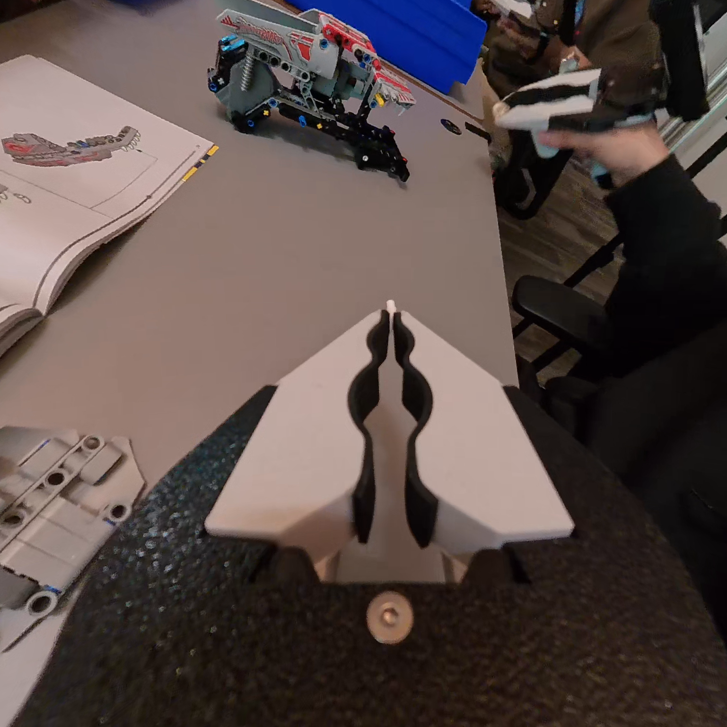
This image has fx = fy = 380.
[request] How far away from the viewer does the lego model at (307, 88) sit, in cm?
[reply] 32.6 centimeters
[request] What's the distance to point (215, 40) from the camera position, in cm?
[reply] 39.7 centimeters
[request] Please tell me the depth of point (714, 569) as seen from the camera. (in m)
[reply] 0.196 meters
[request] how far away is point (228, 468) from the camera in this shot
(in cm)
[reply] 7.8 centimeters
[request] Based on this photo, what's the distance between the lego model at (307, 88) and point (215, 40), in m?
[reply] 0.158 meters
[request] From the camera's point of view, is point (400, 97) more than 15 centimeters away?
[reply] Yes
